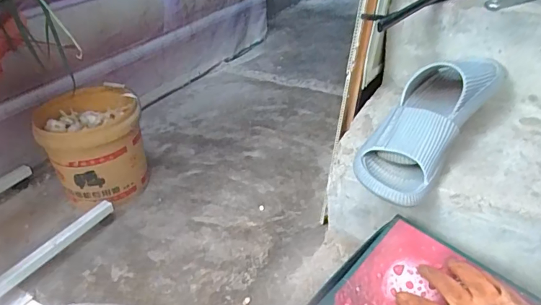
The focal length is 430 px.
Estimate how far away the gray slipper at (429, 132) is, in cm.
62.4
